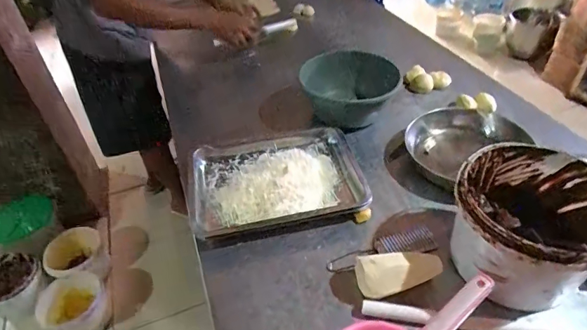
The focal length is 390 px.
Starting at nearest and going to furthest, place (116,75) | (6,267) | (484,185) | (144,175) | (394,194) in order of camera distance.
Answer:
(484,185) < (394,194) < (116,75) < (6,267) < (144,175)

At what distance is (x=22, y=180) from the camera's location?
1744 mm

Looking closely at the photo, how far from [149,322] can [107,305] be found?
0.822 ft

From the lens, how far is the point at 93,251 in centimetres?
169.5

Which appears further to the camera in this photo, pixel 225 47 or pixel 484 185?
pixel 225 47

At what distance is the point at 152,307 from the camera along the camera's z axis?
5.360 ft

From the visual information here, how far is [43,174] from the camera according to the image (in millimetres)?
1743

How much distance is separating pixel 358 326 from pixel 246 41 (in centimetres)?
98.8

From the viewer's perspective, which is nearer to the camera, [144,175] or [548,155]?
[548,155]

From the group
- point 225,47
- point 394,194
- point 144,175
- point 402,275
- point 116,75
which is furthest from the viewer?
point 144,175

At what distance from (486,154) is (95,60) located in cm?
131.8

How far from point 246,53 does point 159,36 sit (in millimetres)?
296

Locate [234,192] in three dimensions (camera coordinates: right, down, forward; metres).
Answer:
(-0.119, 0.054, 0.787)

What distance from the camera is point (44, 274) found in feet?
5.49

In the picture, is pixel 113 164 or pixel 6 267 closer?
pixel 6 267

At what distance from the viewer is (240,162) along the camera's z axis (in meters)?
0.91

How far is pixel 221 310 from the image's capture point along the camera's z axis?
25.80 inches

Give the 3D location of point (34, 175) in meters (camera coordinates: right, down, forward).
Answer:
(-1.144, 0.045, 1.730)

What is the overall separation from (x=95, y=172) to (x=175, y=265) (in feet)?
2.53

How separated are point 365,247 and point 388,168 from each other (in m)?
0.24

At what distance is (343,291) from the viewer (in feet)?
2.13

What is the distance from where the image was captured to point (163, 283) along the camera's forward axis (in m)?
1.70

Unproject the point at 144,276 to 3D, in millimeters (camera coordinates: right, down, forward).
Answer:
(-652, 486, 1715)
